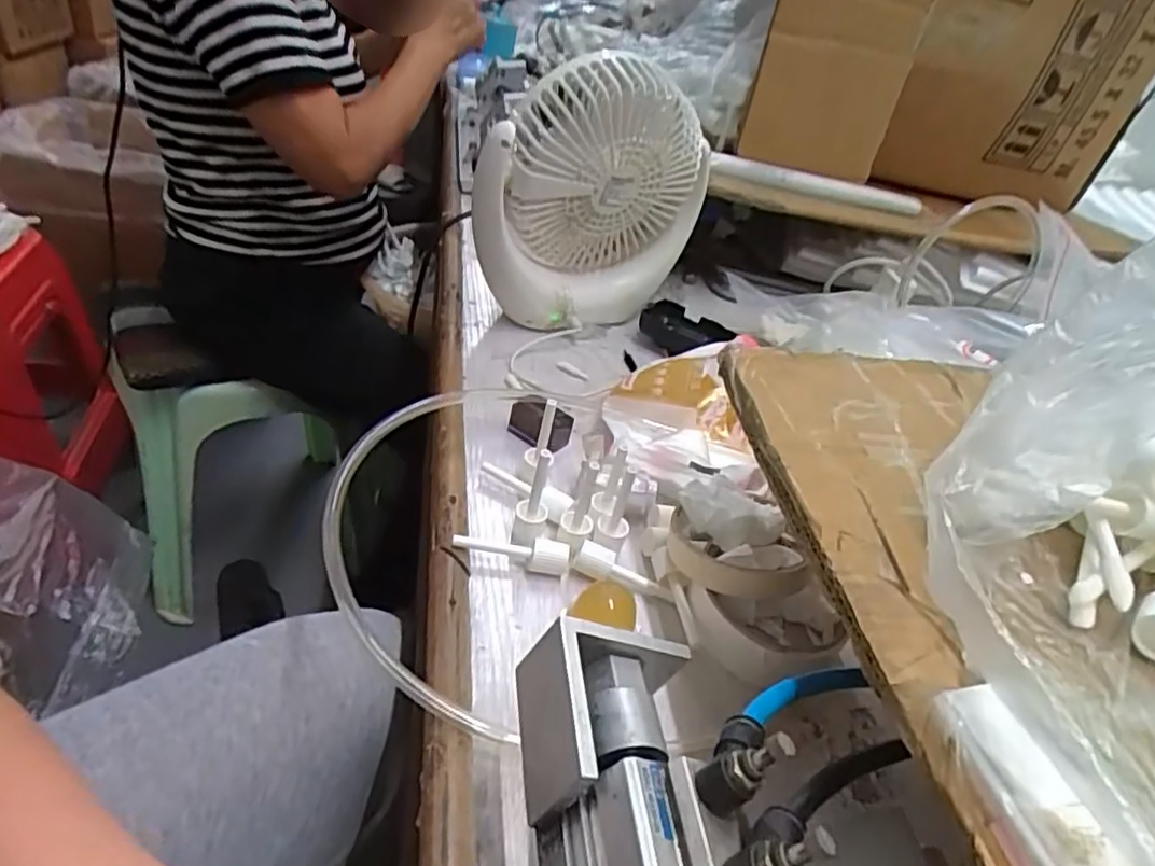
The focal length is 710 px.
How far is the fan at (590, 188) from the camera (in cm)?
58.3
